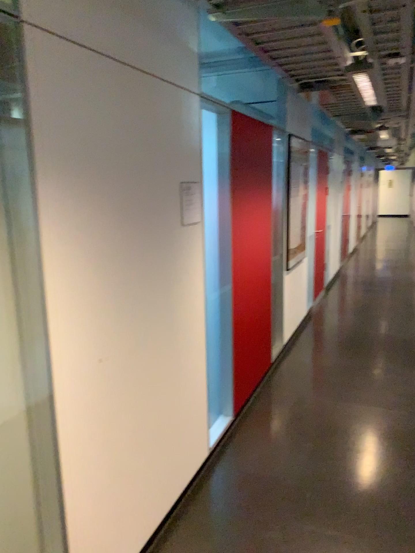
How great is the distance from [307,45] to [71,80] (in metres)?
1.22

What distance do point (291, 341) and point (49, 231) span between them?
3844 mm

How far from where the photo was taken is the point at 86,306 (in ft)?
5.25

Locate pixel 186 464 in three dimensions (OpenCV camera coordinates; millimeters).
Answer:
(-111, 1043, 2463)

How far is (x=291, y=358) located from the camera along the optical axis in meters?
4.48

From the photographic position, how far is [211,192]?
8.68 feet

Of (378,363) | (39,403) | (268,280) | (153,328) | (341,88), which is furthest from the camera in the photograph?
(378,363)

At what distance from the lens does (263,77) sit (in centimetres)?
438

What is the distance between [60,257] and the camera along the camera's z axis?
1.47 metres

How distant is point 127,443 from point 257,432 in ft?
4.88

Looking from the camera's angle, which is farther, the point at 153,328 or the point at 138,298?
the point at 153,328

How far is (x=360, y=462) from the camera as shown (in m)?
2.77

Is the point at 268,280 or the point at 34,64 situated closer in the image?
the point at 34,64

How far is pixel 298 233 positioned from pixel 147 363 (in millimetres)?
3162

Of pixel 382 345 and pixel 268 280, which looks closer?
pixel 268 280

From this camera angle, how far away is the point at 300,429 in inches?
125

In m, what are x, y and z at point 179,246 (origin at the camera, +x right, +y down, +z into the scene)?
(-0.13, -0.12, 2.26)

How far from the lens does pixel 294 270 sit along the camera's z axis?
4742 millimetres

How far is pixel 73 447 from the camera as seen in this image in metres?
1.57

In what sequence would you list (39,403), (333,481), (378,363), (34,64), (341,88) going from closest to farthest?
(34,64) → (39,403) → (333,481) → (341,88) → (378,363)

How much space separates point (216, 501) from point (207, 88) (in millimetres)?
2686

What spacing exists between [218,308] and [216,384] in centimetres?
47

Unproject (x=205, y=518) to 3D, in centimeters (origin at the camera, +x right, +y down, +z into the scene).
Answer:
(-1, 126, 233)
